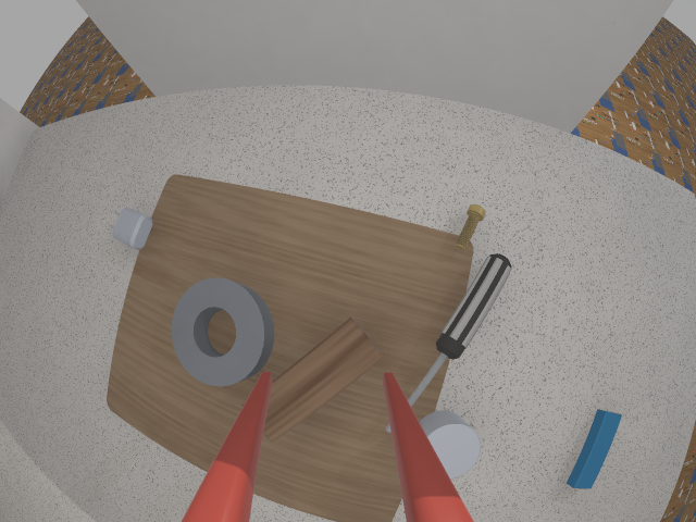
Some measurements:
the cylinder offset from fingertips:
6.6 cm to the right / 4.7 cm down / 1.2 cm back
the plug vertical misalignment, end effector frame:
4.4 cm up
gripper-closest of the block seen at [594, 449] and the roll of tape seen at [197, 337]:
the roll of tape
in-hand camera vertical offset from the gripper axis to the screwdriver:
0.4 cm up
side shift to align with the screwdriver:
8.1 cm to the right
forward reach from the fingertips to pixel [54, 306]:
9.3 cm
